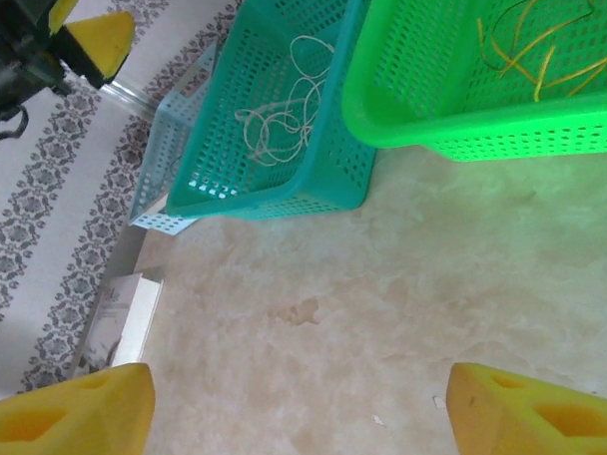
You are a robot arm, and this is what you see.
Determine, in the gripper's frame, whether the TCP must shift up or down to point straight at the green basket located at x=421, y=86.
Up.
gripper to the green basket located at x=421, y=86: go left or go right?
Right.
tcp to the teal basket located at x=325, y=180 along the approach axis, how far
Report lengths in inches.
9.7 inches.
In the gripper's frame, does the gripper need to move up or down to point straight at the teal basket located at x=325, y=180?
Down.
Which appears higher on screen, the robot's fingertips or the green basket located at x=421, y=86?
The green basket located at x=421, y=86.
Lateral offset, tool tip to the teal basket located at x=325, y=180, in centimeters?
Right by 2.3 centimeters.
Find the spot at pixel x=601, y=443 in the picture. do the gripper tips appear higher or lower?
Higher.
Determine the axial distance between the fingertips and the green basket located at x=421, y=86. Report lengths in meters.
0.281 meters.
